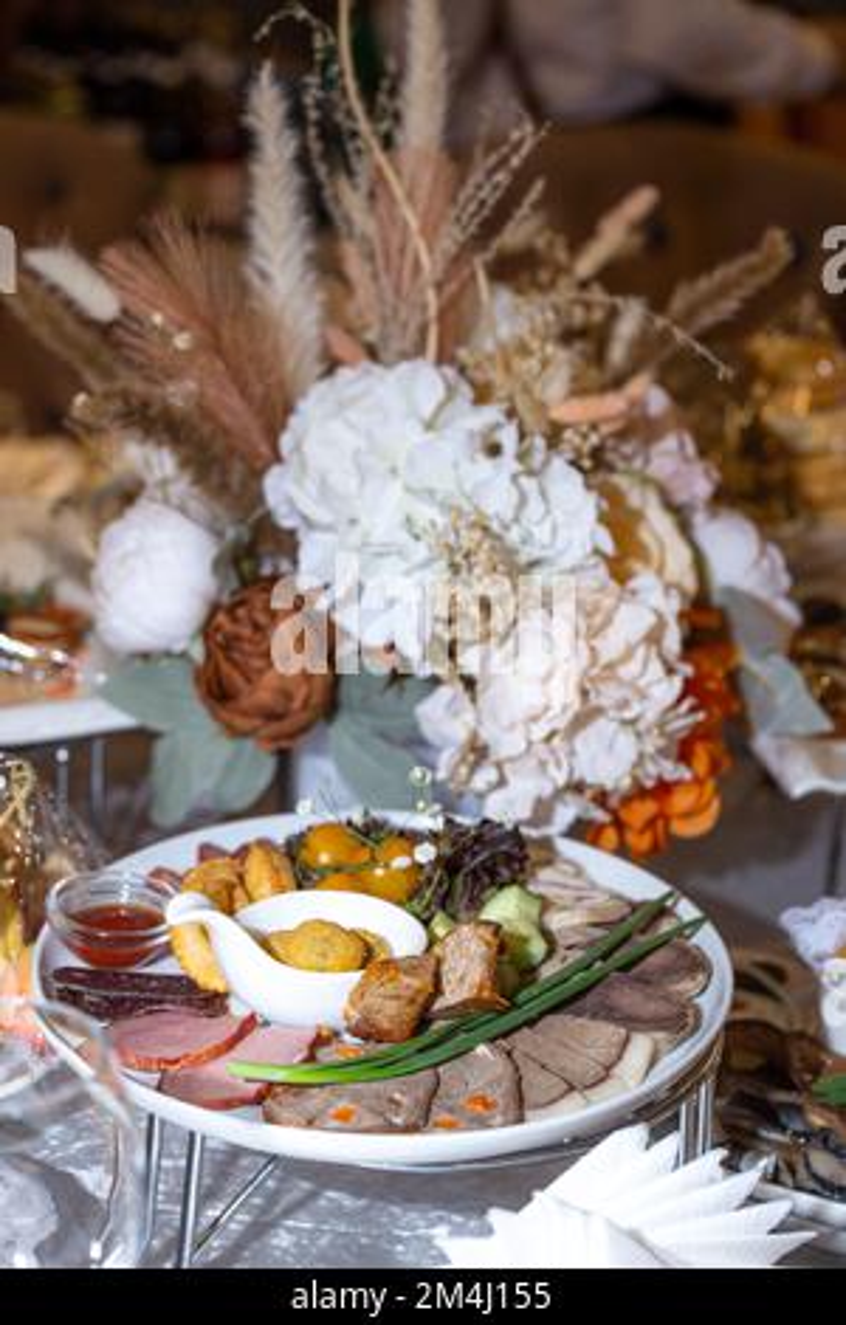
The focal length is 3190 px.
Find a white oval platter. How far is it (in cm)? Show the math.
Position in the image: (424, 1143)
Endpoints: (40, 990), (712, 1041)
Span in pixels = √((712 − 40)² + (1041 − 990)²) = 674 px
Physical span ≈ 30.3 cm
Distance from the camera = focal length × physical span ÷ span in pixels = 3190 × 30.3 ÷ 674 = 143.4 cm
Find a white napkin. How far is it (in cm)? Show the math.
Position in the image: (635, 1216)
Endpoints: (441, 1239), (788, 1205)
Span in pixels = √((788 − 441)² + (1239 − 1205)²) = 349 px
Physical span ≈ 15.2 cm
Distance from the camera = focal length × physical span ÷ span in pixels = 3190 × 15.2 ÷ 349 = 138.9 cm
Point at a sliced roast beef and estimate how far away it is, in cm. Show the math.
Position in the image: (353, 1103)
Endpoints: (266, 1109), (430, 1100)
Span in pixels = √((430 − 266)² + (1109 − 1100)²) = 164 px
Physical span ≈ 7.4 cm
Distance from the camera = focal length × physical span ÷ span in pixels = 3190 × 7.4 ÷ 164 = 143.9 cm
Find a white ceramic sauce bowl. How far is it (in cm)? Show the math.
Position in the image: (283, 979)
Endpoints: (167, 923), (424, 951)
Span in pixels = √((424 − 167)² + (951 − 923)²) = 259 px
Physical span ≈ 12.3 cm
Distance from the camera = focal length × physical span ÷ span in pixels = 3190 × 12.3 ÷ 259 = 151.5 cm
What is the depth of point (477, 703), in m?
1.753
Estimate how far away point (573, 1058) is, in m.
1.496
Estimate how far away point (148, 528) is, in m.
1.849
